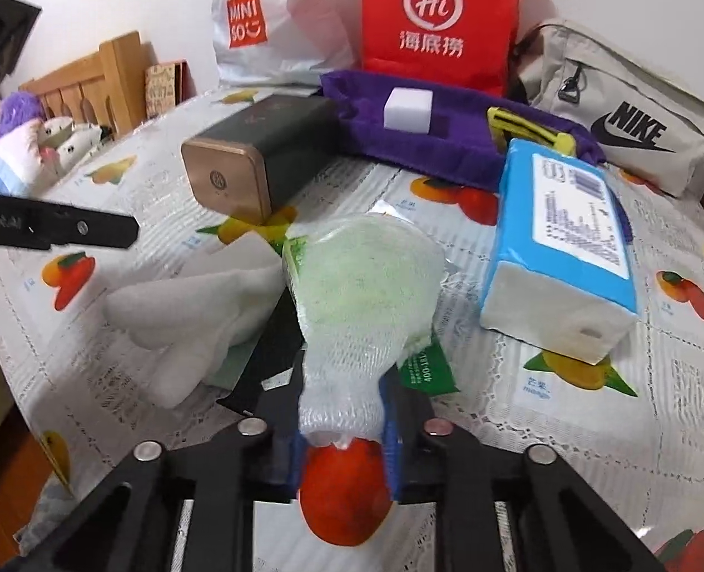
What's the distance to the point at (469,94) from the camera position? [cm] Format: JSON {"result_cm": 39.8}
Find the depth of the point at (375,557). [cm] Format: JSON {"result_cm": 11.2}
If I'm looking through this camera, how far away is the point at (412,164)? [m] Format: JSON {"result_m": 0.293}
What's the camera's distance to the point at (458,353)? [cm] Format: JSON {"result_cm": 18.0}
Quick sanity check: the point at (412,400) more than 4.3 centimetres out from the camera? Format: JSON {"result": true}
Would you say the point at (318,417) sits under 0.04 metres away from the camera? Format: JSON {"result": false}
